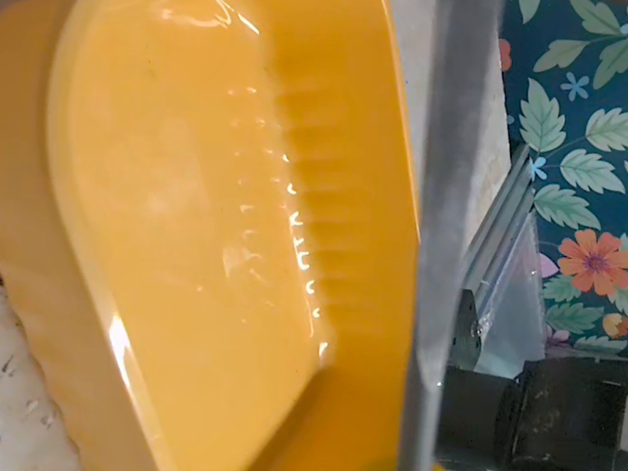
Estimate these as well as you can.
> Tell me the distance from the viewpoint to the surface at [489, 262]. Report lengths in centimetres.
56.7 centimetres
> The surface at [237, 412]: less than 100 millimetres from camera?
no
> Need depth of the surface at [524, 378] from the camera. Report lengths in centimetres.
41.9 centimetres
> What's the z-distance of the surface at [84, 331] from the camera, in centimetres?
16.7 centimetres
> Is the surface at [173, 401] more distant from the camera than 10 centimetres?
yes
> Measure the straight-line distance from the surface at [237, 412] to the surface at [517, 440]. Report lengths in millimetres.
201 millimetres
